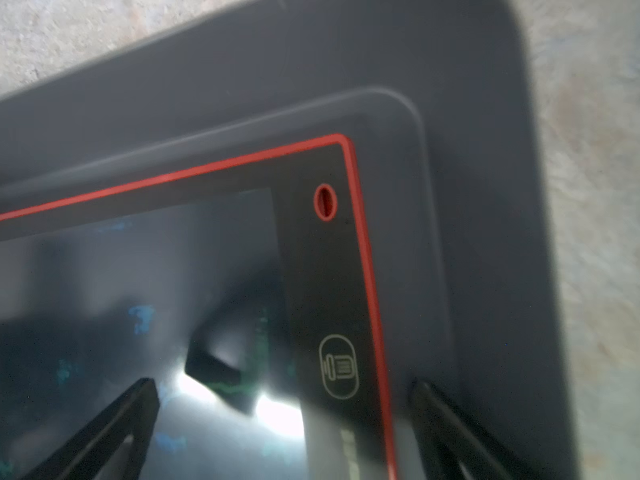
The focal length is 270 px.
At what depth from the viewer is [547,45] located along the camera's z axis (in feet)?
0.332

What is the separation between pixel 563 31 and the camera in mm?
101

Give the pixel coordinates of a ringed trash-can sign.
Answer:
(338, 366)

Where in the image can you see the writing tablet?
[85,290]

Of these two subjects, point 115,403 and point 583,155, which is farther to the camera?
point 583,155

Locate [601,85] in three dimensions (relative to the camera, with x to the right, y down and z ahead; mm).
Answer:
(91, -47, 101)

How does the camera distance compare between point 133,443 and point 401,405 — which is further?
point 401,405

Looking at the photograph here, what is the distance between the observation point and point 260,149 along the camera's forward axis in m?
0.107

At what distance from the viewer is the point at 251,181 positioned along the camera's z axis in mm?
106

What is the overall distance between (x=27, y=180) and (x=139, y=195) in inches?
2.55

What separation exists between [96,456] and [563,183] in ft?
0.525

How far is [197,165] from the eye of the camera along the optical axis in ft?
0.357

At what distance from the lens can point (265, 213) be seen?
0.106 metres

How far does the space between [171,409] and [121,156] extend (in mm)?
110

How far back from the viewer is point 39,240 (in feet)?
0.380

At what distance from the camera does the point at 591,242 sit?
0.102m

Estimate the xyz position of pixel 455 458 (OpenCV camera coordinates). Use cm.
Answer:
(3.6, 5.5, 7.8)

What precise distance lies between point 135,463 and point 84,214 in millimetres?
100
